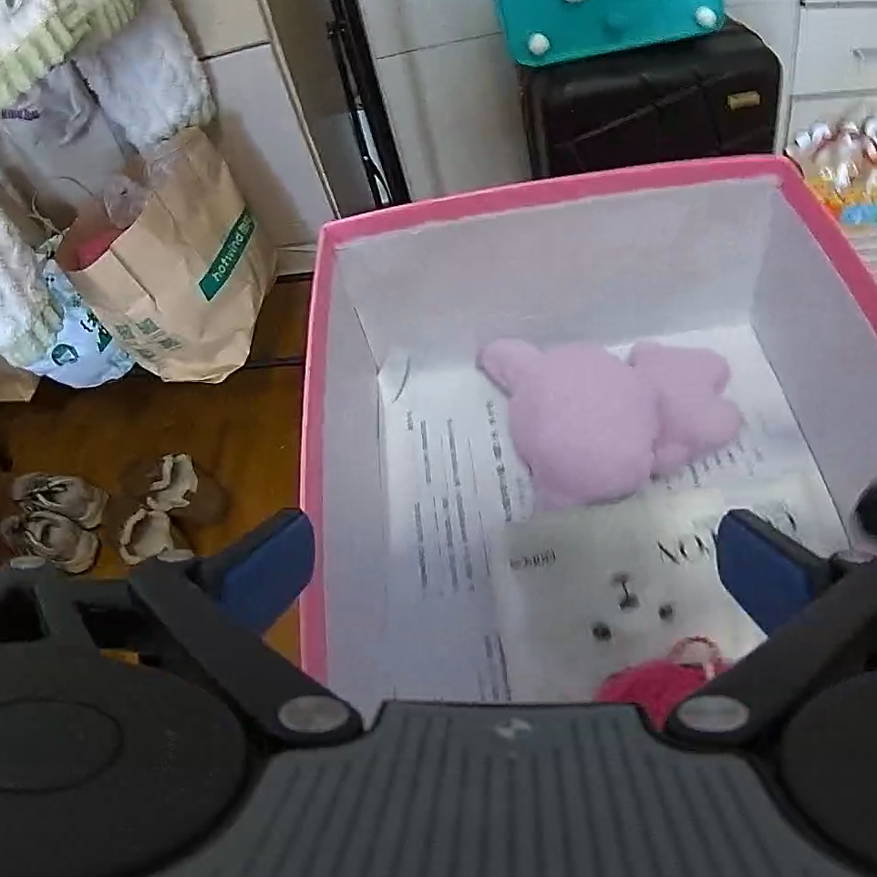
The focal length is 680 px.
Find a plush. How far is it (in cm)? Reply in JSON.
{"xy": [598, 424], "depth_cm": 28.4}
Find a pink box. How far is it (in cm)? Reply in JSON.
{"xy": [725, 251], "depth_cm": 30.7}
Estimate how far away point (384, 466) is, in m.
0.312
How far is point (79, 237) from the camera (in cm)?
91.3
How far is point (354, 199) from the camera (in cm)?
134.6
